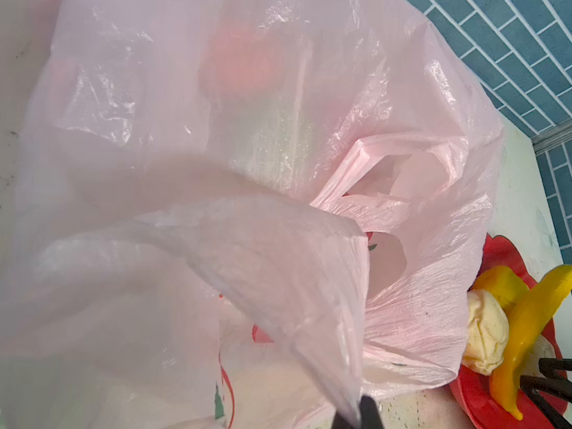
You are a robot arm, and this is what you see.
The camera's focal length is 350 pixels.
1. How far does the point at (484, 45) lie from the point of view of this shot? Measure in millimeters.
619 millimeters or so.
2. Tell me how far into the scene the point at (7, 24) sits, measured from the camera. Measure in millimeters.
It's roughly 261 millimeters from the lens.
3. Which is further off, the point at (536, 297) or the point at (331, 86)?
That would be the point at (536, 297).
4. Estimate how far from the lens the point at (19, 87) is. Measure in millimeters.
About 251 millimeters.
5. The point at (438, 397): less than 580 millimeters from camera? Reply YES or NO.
YES.
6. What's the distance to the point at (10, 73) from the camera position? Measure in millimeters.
About 252 millimeters from the camera.
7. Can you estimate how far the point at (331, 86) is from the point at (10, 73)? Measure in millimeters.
I get 197 millimeters.
